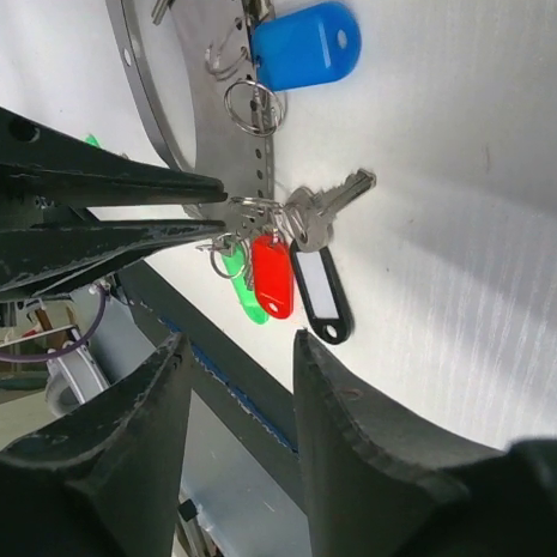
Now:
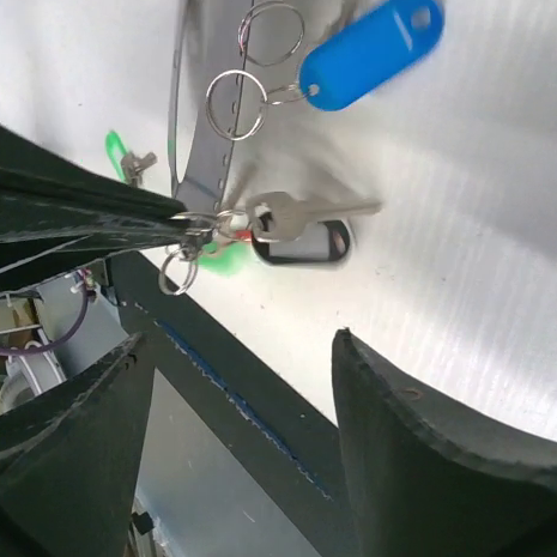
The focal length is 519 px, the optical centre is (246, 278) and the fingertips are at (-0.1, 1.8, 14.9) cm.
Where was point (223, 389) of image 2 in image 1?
[224, 384]
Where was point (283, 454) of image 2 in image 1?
[284, 447]
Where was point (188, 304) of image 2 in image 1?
[183, 302]
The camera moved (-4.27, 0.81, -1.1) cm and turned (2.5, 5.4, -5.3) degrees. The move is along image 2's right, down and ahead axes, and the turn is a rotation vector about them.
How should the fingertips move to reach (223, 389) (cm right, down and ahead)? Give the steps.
In image 1: (224, 384)
Lens distortion: small
With the camera's turn undone = (224, 384) rotated by (-2.5, -5.4, 5.3) degrees = (163, 404)
Disparity in x = 163 - 223 = -60 px
Pixels from centre = 163 - 246 = -83 px
Depth = (focal length * move right - pixels from centre * move ahead) / disparity = (519 * (-4.27) - (-83) * (-1.1)) / (-60) = (-2216.13 - 91.3) / (-60) = -2307.43 / (-60) = 38.5 cm
Right of the camera = (x - centre x) * depth / focal length = (223 - 246) * 38.5 / 519 = -1.7 cm
Down from the camera = (y - centre y) * depth / focal length = (389 - 278) * 38.5 / 519 = 8.2 cm
Offset = (right, down, depth) - fingertips = (-1.7, 8.2, 38.5) - (-0.1, 1.8, 14.9) = (-1.6, 6.4, 23.6) cm
Would closing now pinch that exact spot? no
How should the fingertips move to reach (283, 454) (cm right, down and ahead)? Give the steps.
In image 1: (284, 447)
Lens distortion: small
With the camera's turn undone = (284, 447) rotated by (-2.5, -5.4, 5.3) degrees = (218, 473)
Disparity in x = 218 - 283 = -65 px
Pixels from centre = 218 - 246 = -28 px
Depth = (focal length * move right - pixels from centre * move ahead) / disparity = (519 * (-4.27) - (-28) * (-1.1)) / (-65) = (-2216.13 - 30.8) / (-65) = -2246.93 / (-65) = 34.6 cm
Right of the camera = (x - centre x) * depth / focal length = (283 - 246) * 34.6 / 519 = 2.5 cm
Down from the camera = (y - centre y) * depth / focal length = (454 - 278) * 34.6 / 519 = 11.7 cm
Offset = (right, down, depth) - fingertips = (2.5, 11.7, 34.6) - (-0.1, 1.8, 14.9) = (2.6, 9.9, 19.7) cm
Would closing now pinch that exact spot? no
